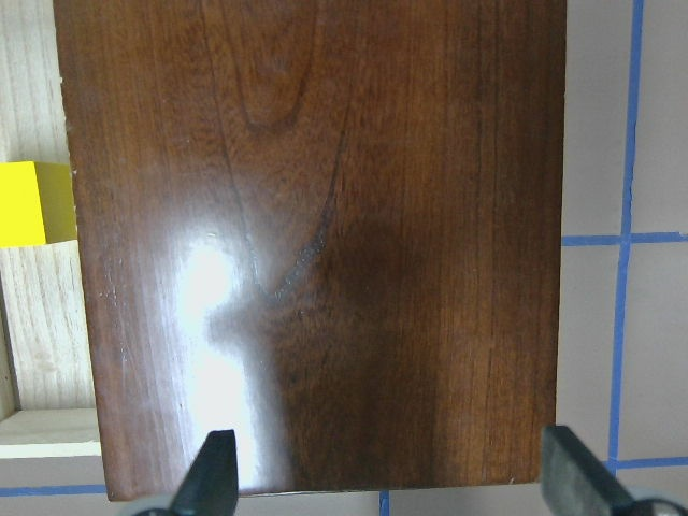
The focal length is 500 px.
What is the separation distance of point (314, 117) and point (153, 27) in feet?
0.299

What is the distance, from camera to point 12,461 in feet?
1.656

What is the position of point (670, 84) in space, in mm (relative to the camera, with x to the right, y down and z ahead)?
(305, -166, 469)

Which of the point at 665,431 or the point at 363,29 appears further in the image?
the point at 665,431

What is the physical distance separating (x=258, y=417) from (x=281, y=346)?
0.043 m

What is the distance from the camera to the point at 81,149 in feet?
0.837

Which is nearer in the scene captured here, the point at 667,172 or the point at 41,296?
the point at 41,296

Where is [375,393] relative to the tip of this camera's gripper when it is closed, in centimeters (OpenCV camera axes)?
(0.4, 1.8, 12.0)

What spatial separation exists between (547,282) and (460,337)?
56 millimetres

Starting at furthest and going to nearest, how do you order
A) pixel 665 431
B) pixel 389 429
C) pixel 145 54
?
pixel 665 431 → pixel 389 429 → pixel 145 54

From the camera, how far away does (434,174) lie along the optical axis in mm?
263

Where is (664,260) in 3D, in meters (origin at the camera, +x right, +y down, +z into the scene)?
(0.316, 0.001, 0.494)

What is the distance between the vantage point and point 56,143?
1.113 ft

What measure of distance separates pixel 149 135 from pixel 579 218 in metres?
0.400

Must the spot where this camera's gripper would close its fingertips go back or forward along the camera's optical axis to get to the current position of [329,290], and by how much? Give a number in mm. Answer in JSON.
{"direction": "forward", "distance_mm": 110}

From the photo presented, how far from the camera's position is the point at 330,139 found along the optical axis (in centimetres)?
25.9

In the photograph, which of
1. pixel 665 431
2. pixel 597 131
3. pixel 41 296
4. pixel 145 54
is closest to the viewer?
pixel 145 54

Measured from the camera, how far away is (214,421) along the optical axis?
0.279 metres

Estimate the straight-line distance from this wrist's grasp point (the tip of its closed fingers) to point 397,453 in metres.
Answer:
0.137

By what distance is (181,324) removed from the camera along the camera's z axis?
270 millimetres

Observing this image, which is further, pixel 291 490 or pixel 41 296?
pixel 41 296

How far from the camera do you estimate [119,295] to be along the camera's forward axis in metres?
0.267

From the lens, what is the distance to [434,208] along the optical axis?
0.872 ft

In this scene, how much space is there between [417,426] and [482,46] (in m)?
0.208

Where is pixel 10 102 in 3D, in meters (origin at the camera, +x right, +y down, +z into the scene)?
(-0.227, -0.106, 0.334)

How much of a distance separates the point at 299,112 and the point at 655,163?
39.2cm

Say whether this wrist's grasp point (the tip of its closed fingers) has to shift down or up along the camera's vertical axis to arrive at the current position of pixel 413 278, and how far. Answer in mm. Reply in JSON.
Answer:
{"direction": "up", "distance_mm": 47}
